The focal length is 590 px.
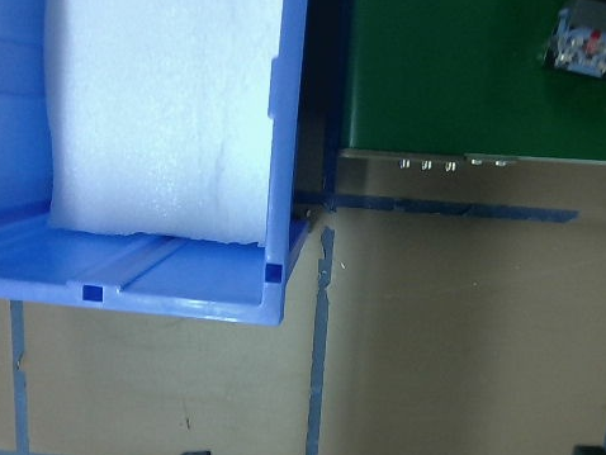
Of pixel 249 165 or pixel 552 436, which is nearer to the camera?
pixel 249 165

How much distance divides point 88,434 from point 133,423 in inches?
1.53

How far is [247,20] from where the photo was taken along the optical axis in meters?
0.398

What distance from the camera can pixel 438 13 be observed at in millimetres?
345

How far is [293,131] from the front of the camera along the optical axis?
293 millimetres

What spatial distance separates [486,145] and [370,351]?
18.0 cm

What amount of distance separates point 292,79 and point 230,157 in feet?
0.435

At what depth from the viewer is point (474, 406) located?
0.444 m

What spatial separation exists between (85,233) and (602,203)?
0.365 metres

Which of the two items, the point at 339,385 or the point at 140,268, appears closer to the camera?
the point at 140,268

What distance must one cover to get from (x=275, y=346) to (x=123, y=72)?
223mm

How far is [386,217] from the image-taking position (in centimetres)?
42.3

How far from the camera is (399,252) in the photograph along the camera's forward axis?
427mm

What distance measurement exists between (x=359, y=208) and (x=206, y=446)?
22.8cm

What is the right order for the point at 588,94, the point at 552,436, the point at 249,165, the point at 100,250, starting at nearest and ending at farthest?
the point at 588,94, the point at 100,250, the point at 249,165, the point at 552,436

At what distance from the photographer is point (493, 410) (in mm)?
443

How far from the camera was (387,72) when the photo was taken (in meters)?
0.354

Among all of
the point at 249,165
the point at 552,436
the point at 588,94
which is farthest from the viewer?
the point at 552,436

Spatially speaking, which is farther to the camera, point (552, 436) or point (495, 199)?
point (552, 436)

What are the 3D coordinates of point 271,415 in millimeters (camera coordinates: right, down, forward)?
(-24, 148, 460)

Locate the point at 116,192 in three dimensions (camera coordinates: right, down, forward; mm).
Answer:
(-131, -25, 423)

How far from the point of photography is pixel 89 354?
463mm

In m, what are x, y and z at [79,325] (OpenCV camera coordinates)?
(-0.171, 0.075, 0.459)
